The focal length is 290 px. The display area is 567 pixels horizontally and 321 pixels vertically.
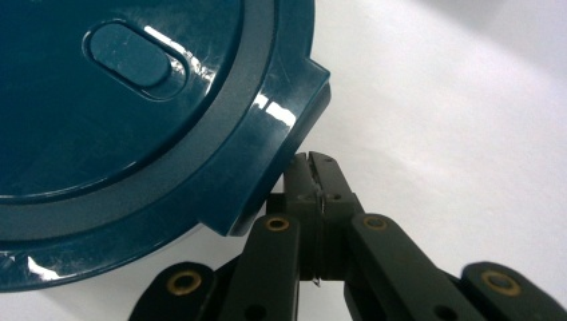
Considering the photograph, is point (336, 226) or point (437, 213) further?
point (437, 213)

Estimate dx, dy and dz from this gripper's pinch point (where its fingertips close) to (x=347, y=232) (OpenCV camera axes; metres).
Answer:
(0.008, 0.012, -0.038)

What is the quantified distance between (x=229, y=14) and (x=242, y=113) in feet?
0.11

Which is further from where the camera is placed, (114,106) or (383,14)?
(383,14)

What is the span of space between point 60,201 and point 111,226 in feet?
0.06

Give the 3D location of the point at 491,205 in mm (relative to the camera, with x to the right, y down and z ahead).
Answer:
(104, 23, 144)

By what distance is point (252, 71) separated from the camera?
0.278 ft

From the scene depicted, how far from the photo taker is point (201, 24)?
9.0cm

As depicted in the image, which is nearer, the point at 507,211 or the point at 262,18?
the point at 262,18

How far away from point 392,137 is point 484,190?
0.05 meters

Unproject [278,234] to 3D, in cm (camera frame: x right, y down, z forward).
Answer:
(-0.1, 1.7, 6.6)

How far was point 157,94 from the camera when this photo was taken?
0.284 ft

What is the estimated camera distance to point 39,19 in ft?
0.30

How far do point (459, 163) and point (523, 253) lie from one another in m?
0.05

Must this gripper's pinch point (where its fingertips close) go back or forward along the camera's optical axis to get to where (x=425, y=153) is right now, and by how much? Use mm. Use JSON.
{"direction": "forward", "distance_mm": 35}

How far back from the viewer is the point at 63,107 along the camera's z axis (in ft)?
0.28

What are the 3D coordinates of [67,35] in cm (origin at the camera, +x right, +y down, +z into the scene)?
(-6.7, -3.9, 9.0)

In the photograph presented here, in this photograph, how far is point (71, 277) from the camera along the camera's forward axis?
73 mm

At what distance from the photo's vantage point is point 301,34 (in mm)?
85

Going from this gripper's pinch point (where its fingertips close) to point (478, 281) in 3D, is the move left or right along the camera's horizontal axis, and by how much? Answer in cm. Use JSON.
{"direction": "right", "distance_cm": 2.8}

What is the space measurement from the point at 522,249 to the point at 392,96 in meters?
0.10

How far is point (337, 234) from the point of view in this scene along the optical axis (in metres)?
0.08

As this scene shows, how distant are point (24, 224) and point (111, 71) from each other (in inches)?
1.93

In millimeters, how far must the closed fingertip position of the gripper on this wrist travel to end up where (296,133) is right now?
35

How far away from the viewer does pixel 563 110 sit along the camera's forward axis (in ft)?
0.50
